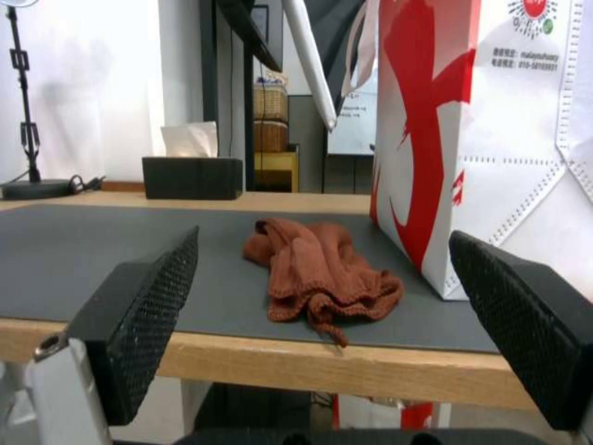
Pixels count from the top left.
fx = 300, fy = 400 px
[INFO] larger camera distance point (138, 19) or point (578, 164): Point (138, 19)
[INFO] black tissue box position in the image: (192, 177)
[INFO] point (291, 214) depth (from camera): 65.7 cm
